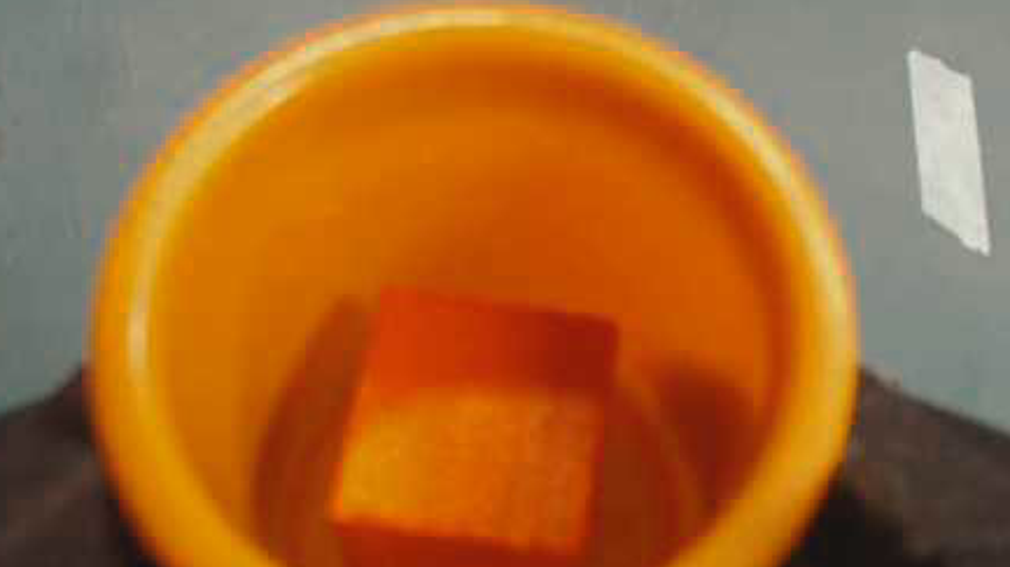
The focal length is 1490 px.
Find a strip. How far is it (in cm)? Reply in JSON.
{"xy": [945, 127], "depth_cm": 28.3}
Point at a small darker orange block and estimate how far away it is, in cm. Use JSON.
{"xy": [463, 411], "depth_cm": 12.9}
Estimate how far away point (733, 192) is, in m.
0.122
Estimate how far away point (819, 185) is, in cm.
27.6
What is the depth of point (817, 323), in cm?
11.1
